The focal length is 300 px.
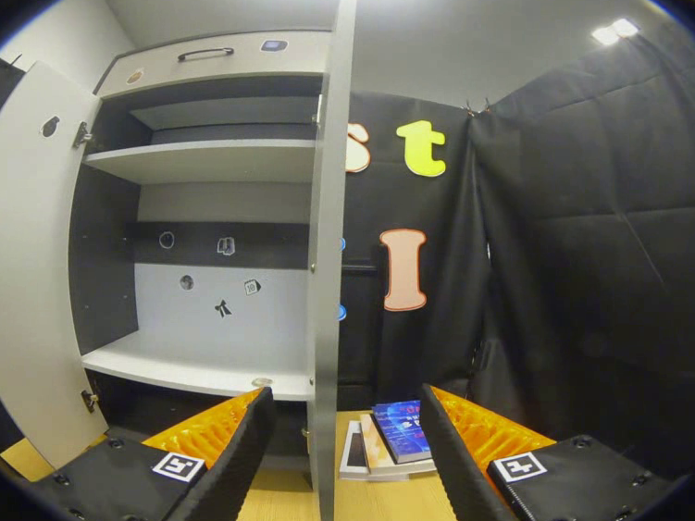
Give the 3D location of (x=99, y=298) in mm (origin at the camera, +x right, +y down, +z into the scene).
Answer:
(-453, 75, 401)

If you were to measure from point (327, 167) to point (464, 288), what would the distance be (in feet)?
2.651

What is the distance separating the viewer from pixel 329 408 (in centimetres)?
15.3

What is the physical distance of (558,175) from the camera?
556 mm

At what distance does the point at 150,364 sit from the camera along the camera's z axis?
38.3 centimetres

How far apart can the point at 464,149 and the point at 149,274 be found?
1.028 m

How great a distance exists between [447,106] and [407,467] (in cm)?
122.5

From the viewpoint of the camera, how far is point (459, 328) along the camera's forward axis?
83.9 cm

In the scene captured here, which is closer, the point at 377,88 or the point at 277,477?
the point at 277,477

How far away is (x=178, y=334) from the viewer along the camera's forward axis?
565 millimetres

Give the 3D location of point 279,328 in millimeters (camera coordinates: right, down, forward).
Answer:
(-145, 161, 605)

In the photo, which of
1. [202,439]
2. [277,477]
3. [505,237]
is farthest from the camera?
[505,237]

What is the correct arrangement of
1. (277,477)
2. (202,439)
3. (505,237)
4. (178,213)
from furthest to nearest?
(505,237) → (178,213) → (277,477) → (202,439)

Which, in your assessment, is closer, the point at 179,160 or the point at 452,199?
the point at 179,160

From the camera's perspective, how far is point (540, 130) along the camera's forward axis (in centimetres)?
60.1

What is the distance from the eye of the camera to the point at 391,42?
0.874m

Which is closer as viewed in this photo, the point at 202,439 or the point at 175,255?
the point at 202,439

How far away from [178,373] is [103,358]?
15.8cm

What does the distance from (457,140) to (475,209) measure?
0.296m

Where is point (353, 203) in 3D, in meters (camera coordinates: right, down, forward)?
(0.019, -0.189, 0.850)

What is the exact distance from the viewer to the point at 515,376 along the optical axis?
67.7 centimetres

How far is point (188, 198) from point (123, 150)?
9.65 inches

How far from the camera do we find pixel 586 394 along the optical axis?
1.405 feet
